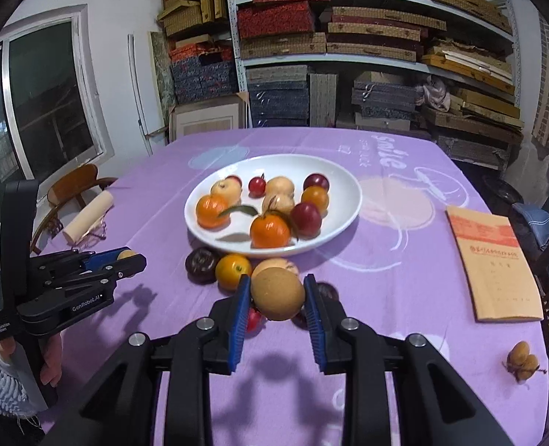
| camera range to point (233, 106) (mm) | 1296 |
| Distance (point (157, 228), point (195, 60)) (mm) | 1572 |
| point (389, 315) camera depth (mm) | 190 |
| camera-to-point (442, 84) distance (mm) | 925 |
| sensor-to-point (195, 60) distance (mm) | 1277 |
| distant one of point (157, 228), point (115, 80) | point (115, 80) |
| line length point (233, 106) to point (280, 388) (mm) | 1470 |
